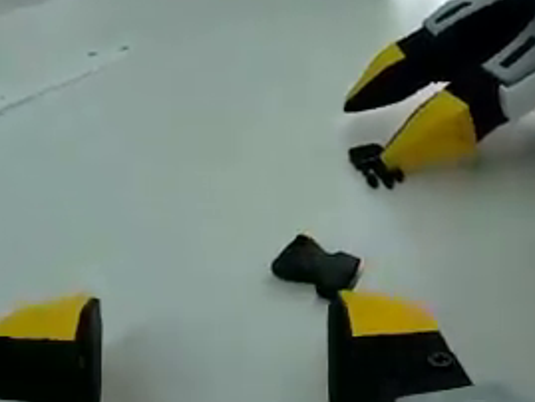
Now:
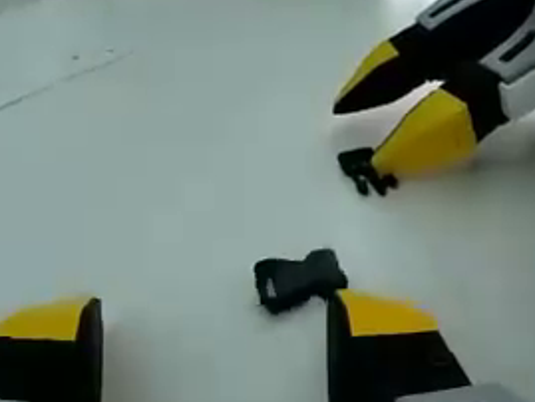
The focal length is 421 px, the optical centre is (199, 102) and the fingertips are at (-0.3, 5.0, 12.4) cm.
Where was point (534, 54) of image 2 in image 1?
[533, 59]
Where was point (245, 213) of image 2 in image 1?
[253, 208]
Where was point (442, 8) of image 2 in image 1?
[447, 14]
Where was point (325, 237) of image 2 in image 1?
[335, 227]
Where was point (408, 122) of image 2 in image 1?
[414, 121]
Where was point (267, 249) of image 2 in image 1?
[278, 239]
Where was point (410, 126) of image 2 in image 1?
[416, 124]
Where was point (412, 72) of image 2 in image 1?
[418, 74]
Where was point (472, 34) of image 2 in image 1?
[475, 39]
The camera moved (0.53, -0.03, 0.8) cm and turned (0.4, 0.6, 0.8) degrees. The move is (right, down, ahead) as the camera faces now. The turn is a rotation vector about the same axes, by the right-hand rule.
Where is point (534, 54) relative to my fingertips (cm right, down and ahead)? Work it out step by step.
Match in image 1: (533, 59)
Lens distortion: too large to triangulate
Depth ≈ 14.0 cm
Right of the camera ≈ 14.6 cm
Down from the camera ≈ -2.1 cm
Offset = (right, down, depth) - fingertips = (14.6, -2.1, 14.0) - (-0.3, 5.0, 12.4) = (14.9, -7.1, 1.6) cm
Between the fingers? no
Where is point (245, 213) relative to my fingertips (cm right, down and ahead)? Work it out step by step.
Match in image 1: (253, 208)
Lens distortion: small
Without the rotation = (253, 208) rotated by (-0.4, -0.6, -0.8) degrees = (250, 210)
Parallax in x = 250 - 245 = 5 px, too small to triangulate
Depth ≈ 17.5 cm
Right of the camera ≈ 2.0 cm
Down from the camera ≈ 4.8 cm
Offset = (right, down, depth) - fingertips = (2.0, 4.8, 17.5) - (-0.3, 5.0, 12.4) = (2.3, -0.2, 5.1) cm
Between the fingers? no
